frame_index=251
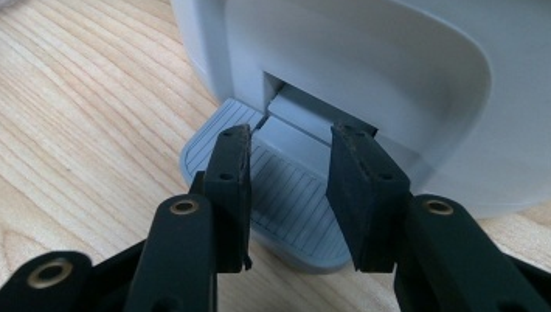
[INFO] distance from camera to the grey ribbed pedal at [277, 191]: 10.9 cm
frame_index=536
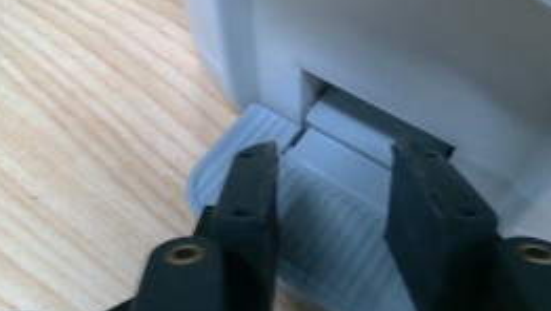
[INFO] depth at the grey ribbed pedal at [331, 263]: 11.0 cm
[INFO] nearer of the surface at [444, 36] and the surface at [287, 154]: the surface at [444, 36]
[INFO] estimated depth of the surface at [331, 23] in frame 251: 7.5 cm
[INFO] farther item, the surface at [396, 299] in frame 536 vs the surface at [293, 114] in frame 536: the surface at [293, 114] in frame 536
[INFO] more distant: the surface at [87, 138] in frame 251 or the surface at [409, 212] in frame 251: the surface at [87, 138] in frame 251
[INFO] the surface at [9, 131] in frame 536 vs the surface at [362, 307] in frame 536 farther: the surface at [9, 131] in frame 536
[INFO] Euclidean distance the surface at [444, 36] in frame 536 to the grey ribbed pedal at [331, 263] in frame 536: 5.9 cm
